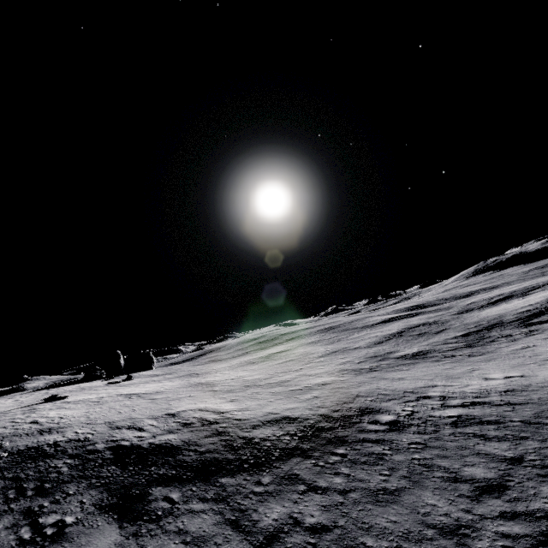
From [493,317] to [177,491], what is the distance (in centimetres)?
4298

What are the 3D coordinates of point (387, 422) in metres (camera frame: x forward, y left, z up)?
(16.34, -6.77, -8.86)

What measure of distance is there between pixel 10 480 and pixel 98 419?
870 centimetres

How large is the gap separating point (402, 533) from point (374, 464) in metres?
3.85

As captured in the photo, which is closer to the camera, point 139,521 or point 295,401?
point 139,521

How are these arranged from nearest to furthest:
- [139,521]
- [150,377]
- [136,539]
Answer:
[136,539] < [139,521] < [150,377]

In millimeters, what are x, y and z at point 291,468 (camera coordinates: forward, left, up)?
(13836, -886, -9836)

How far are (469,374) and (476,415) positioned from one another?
7.30 meters

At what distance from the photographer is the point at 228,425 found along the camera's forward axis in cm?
2075

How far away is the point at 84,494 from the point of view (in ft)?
46.3

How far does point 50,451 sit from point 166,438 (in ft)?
24.8

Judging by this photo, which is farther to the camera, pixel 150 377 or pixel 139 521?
pixel 150 377

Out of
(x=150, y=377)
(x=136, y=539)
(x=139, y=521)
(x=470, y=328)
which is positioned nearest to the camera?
(x=136, y=539)

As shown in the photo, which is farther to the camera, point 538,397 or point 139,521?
point 538,397

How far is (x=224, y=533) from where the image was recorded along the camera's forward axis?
34.8 feet

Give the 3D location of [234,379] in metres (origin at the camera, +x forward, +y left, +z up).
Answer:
(39.03, 5.67, -15.06)

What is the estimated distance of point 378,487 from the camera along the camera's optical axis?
11.3 metres

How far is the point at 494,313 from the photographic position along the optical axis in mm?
39625

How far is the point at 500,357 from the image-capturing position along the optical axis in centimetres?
2294

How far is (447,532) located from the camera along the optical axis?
8.66m

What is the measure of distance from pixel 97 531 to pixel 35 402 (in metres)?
36.5

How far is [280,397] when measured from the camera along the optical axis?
25375 mm

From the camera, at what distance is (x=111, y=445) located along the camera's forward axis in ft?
62.7
